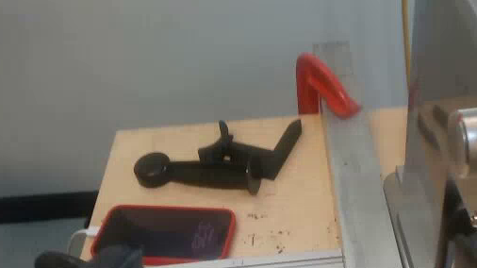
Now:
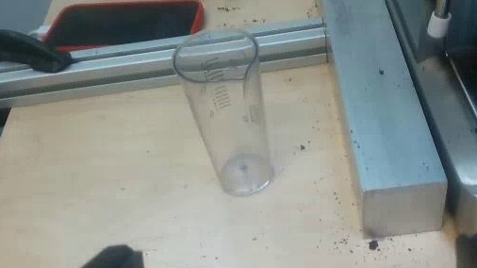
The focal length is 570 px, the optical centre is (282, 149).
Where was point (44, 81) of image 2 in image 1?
out of view
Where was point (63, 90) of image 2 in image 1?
out of view
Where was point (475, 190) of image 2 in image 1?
out of view
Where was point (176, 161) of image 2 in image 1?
out of view
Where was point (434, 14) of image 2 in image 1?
out of view
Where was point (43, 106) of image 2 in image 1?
out of view
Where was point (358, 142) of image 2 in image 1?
out of view
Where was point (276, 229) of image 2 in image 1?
out of view
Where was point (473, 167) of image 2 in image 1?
out of view
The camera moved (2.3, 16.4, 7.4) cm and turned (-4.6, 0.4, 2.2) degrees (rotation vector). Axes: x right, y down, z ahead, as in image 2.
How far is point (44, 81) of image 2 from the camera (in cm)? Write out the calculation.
Same point in image 1: out of view, so can't triangulate
Estimated depth ~ 49.0 cm
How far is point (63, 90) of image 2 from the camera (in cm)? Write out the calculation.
Same point in image 1: out of view, so can't triangulate
Estimated depth ~ 49.7 cm
